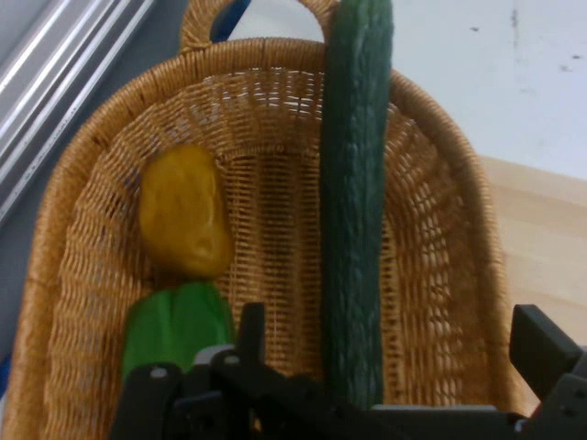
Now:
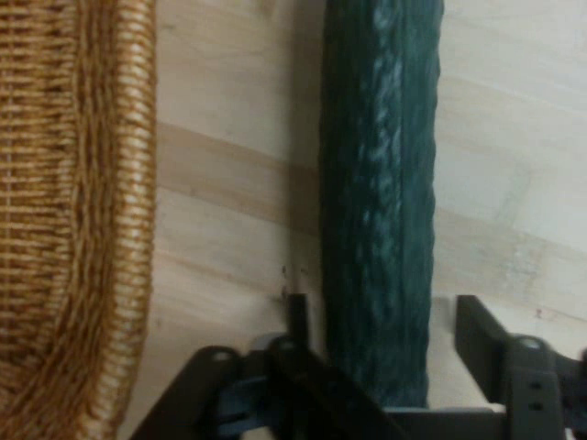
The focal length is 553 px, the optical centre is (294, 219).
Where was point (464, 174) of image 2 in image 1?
out of view
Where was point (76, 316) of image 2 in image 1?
out of view
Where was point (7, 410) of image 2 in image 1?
out of view
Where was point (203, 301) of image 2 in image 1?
out of view
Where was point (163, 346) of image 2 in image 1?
out of view
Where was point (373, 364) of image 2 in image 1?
out of view
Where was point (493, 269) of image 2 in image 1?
out of view
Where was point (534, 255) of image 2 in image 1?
out of view
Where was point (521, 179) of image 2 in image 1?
out of view
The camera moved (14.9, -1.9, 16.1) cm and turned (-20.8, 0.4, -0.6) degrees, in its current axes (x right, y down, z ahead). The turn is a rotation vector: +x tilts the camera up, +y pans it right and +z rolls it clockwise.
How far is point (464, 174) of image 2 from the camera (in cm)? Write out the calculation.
Match in image 1: out of view, so can't triangulate
Depth: about 21.1 cm
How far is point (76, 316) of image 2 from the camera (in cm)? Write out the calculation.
Match in image 1: out of view, so can't triangulate
Depth: about 20.4 cm
